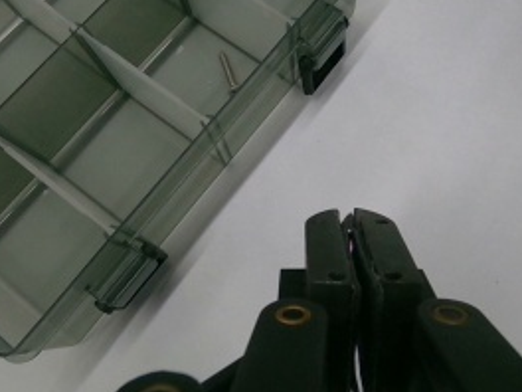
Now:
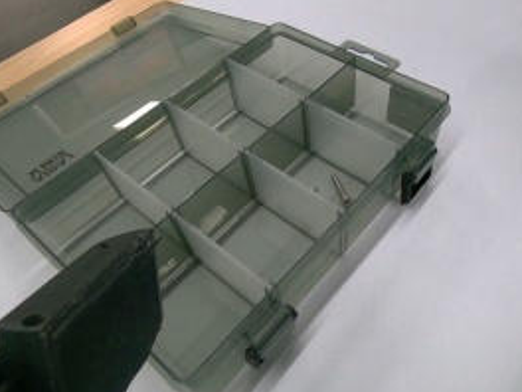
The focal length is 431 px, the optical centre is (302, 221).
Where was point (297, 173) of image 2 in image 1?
[175, 50]
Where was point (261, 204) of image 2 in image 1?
[129, 96]
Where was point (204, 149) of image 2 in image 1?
[41, 19]
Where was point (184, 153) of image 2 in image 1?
[24, 21]
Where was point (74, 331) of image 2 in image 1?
on the gripper
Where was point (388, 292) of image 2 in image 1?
[282, 207]
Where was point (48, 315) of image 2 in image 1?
on the gripper
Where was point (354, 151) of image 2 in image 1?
[241, 21]
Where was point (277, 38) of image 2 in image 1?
out of view
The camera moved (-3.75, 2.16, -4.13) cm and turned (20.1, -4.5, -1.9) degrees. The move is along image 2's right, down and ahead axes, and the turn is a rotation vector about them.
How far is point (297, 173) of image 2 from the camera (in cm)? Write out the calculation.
In image 1: (175, 50)
Lens distortion: small
Corrected for the turn = (175, 50) rotated by (-20.1, 4.5, 1.9) degrees = (222, 208)
Disparity in x = 222 - 297 = -75 px
Pixels from centre = 222 - 302 = -80 px
Depth = (focal length · move right - pixels from centre · move ahead) / disparity = (431 · (-3.75) - (-80) · (-4.13)) / (-75) = (-1616.25 - 330.4) / (-75) = -1946.65 / (-75) = 26.0 cm
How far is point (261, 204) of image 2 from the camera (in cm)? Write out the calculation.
In image 1: (129, 96)
Lens distortion: small
Corrected for the turn = (129, 96) rotated by (-20.1, 4.5, 1.9) degrees = (175, 247)
Disparity in x = 175 - 261 = -86 px
Pixels from centre = 175 - 302 = -127 px
Depth = (focal length · move right - pixels from centre · move ahead) / disparity = (431 · (-3.75) - (-127) · (-4.13)) / (-86) = (-1616.25 - 524.51) / (-86) = -2140.76 / (-86) = 24.9 cm
